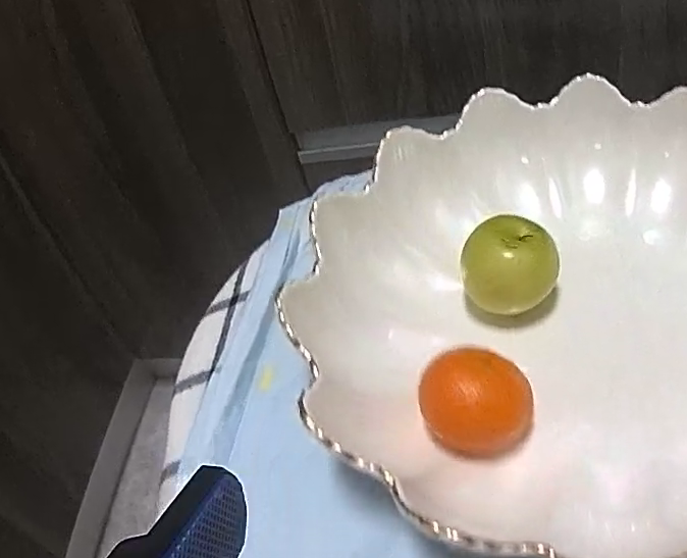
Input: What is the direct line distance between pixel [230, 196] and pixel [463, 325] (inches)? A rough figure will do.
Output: 17 in
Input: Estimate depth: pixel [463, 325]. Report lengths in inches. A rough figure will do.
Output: 12 in
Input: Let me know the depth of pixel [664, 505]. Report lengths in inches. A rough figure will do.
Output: 8 in
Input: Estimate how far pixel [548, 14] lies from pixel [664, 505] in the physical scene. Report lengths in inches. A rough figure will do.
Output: 16 in
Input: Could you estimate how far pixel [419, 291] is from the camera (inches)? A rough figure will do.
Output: 13 in
